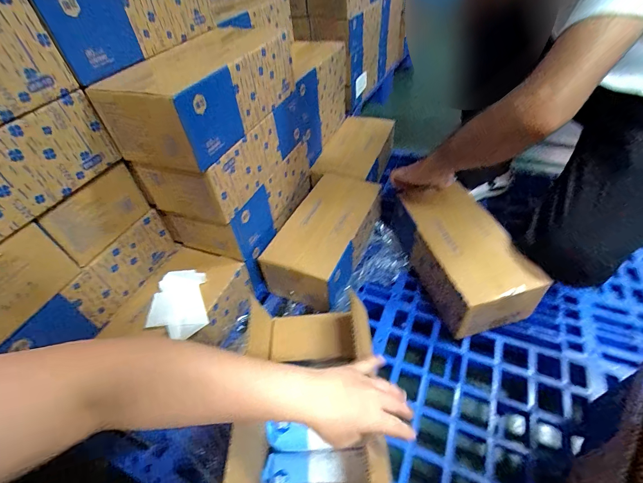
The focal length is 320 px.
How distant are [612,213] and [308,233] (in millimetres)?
558

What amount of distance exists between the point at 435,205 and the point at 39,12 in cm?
72.8

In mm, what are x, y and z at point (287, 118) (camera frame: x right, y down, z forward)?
(-74, -268, 701)

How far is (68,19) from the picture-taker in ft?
1.435

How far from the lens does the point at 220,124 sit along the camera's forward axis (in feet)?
1.667

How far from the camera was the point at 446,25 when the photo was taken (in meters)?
1.567

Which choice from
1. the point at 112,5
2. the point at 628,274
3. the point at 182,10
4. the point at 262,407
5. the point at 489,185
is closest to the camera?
the point at 262,407

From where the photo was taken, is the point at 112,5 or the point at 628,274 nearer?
the point at 112,5

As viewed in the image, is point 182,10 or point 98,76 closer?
point 98,76

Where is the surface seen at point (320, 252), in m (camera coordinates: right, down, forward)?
(-0.002, 0.022, 0.660)

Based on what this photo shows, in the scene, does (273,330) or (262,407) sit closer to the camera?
(262,407)

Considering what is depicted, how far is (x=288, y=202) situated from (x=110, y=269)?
15.70 inches

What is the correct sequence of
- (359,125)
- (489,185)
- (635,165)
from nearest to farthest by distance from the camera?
(635,165) < (489,185) < (359,125)

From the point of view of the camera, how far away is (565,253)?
1.959 ft

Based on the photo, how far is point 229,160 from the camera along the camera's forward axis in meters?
0.546

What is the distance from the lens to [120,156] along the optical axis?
1.791 ft

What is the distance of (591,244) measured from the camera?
57.8cm

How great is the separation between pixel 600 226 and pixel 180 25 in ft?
2.850

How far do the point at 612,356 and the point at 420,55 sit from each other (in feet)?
5.172

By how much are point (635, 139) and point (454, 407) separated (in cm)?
53.8

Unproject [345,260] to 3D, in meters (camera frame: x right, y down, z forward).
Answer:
(0.052, 0.041, 0.684)

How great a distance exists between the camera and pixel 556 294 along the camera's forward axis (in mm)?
678

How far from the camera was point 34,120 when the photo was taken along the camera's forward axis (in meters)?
0.417
